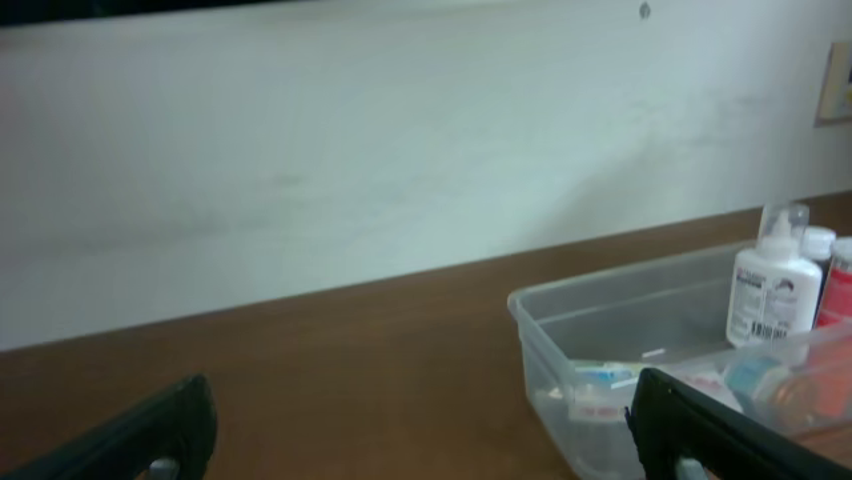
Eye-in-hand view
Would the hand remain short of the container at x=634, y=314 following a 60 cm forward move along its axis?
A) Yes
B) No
B) No
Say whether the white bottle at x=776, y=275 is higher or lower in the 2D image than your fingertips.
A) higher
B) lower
A) higher
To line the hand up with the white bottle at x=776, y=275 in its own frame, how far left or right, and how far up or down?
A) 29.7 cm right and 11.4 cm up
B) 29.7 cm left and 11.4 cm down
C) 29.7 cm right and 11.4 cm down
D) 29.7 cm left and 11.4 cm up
C) 29.7 cm right and 11.4 cm down
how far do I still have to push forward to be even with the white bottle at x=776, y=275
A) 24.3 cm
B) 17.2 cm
A) 24.3 cm
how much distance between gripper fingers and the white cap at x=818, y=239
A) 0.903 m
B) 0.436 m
B) 0.436 m
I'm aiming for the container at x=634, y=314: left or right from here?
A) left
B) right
B) right
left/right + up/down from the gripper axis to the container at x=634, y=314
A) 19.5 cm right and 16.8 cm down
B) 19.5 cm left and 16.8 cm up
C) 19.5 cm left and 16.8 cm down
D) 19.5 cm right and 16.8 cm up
A) 19.5 cm right and 16.8 cm down
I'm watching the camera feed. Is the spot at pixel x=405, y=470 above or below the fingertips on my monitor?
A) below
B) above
A) below
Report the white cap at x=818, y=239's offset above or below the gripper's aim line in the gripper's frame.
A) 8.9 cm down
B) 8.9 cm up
A) 8.9 cm down
